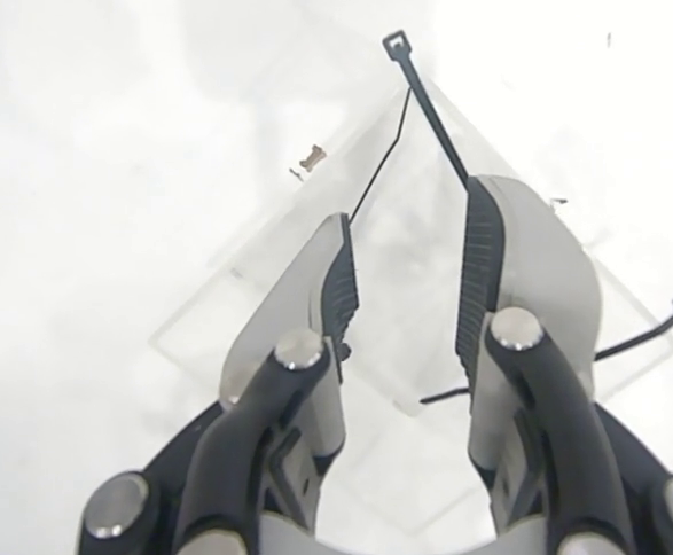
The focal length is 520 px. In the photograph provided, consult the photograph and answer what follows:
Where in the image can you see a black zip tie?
(430,115)

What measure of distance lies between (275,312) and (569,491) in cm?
5.8

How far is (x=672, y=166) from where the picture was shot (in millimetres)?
133

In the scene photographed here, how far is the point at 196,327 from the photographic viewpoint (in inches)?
7.09

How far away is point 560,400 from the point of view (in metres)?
0.07

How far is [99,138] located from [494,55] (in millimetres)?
115

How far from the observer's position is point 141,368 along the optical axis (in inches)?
7.51

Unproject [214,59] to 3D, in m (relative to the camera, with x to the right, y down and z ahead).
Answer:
(-0.032, -0.060, 0.139)

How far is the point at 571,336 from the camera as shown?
85 millimetres

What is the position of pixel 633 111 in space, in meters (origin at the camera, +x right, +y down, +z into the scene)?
(0.084, -0.046, 0.128)

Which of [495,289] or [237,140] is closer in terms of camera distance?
[495,289]

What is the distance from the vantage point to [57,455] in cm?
21.4

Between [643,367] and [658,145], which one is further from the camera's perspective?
[643,367]

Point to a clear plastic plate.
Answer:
[205,314]

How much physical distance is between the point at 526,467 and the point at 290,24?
0.12 metres

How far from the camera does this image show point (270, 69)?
13.8 cm

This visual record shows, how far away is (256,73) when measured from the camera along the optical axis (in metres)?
0.14

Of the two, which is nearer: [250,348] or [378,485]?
[250,348]

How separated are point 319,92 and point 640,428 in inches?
6.25
